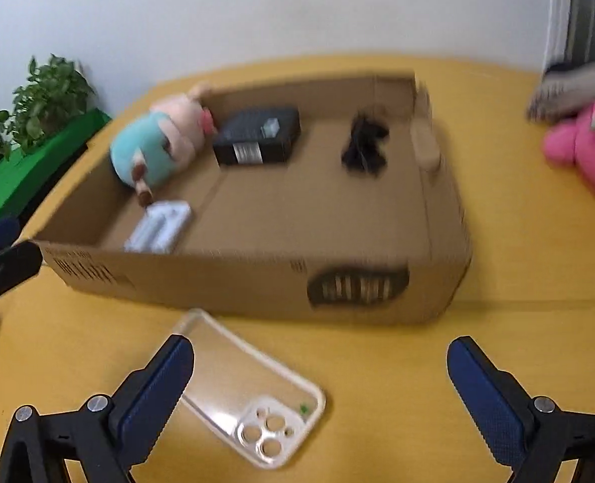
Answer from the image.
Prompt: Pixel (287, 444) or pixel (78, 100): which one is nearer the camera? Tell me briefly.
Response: It looks like pixel (287, 444) is nearer.

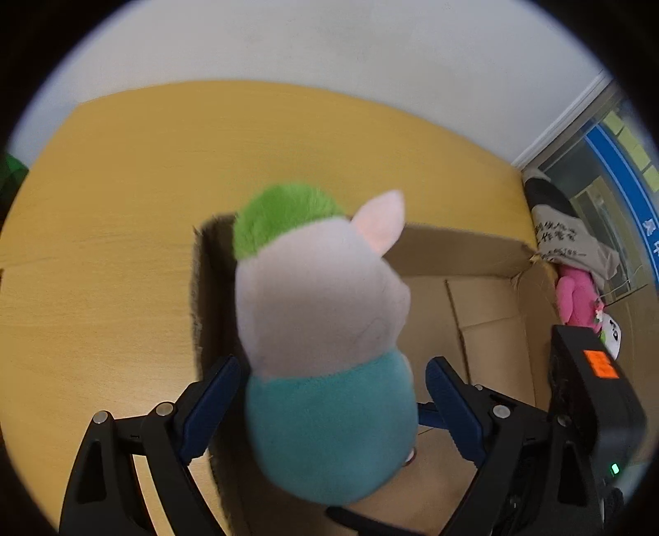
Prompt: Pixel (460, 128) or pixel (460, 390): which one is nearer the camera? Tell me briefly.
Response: It looks like pixel (460, 390) is nearer.

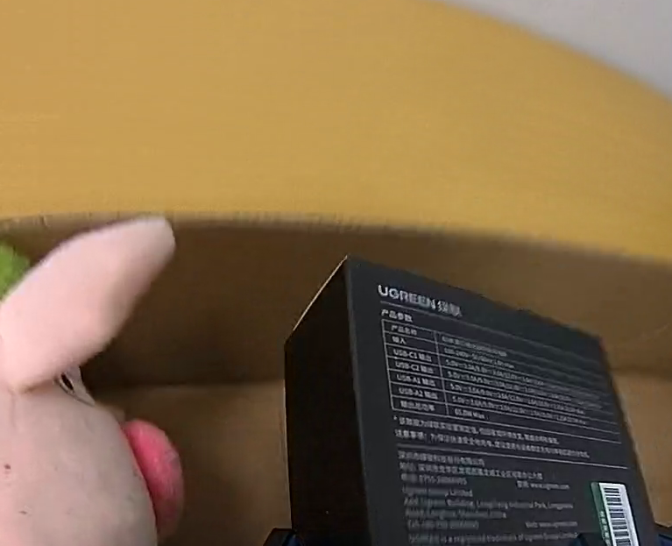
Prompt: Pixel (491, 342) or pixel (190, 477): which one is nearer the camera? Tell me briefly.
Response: It looks like pixel (491, 342) is nearer.

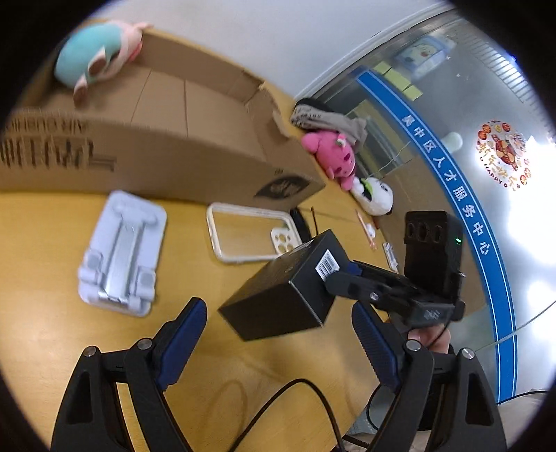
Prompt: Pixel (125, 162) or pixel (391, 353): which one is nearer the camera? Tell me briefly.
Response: It looks like pixel (391, 353) is nearer.

